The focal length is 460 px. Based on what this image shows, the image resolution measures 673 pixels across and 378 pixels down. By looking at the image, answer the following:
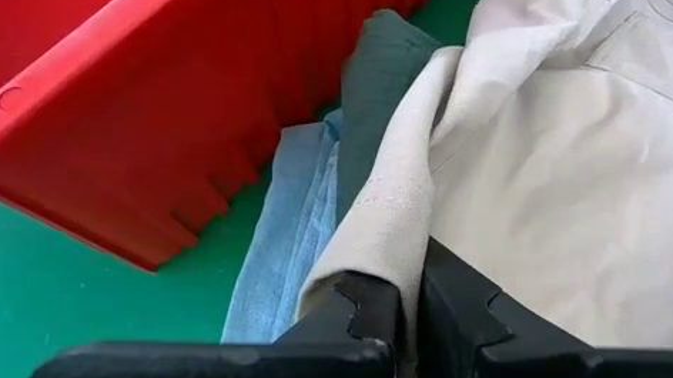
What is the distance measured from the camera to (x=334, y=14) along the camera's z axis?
286 mm

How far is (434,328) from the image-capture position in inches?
3.00

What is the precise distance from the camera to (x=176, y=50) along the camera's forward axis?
197 mm

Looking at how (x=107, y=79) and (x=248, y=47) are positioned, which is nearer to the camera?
(x=107, y=79)

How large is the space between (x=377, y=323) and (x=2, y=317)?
37.0cm

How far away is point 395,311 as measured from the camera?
0.234 ft

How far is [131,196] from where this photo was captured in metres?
0.241

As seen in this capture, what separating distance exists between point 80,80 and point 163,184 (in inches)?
4.24

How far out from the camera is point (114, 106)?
0.625 feet

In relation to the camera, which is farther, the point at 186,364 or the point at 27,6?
the point at 27,6

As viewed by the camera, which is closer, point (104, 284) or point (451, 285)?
point (451, 285)

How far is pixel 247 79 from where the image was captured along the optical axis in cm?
25.8

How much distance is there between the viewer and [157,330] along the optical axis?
1.040 ft

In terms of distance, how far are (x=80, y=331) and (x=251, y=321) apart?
5.20 inches

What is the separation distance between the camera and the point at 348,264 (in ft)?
0.265

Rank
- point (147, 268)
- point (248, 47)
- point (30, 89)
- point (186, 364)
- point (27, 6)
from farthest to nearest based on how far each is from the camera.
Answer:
1. point (27, 6)
2. point (147, 268)
3. point (248, 47)
4. point (30, 89)
5. point (186, 364)

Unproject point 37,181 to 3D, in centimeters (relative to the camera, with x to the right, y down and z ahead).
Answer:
(-12.0, -0.3, 18.5)

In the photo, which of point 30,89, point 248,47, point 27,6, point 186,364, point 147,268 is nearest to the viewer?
point 186,364

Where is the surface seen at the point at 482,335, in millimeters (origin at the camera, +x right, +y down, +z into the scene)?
(19, 19, 61)

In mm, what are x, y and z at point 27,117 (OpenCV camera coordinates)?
(-100, -23, 149)

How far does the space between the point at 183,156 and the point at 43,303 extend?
17.8 centimetres

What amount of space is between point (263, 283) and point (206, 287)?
57 mm

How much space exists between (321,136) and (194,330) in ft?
0.517
